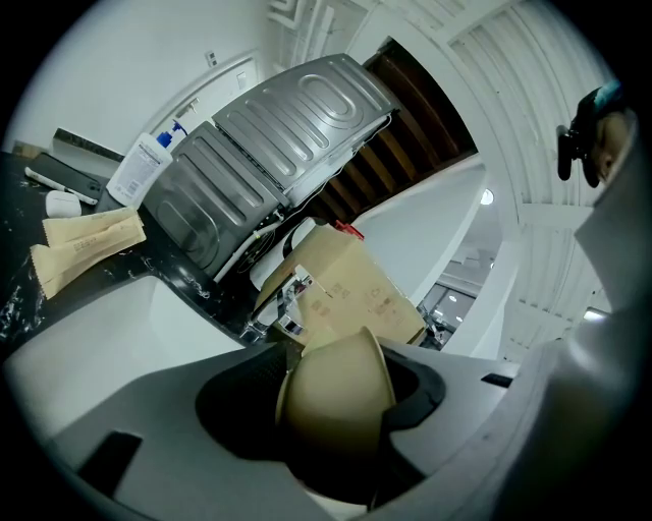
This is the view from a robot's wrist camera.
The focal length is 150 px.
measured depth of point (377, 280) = 0.435 metres
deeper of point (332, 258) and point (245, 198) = point (245, 198)
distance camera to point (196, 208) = 0.464 metres
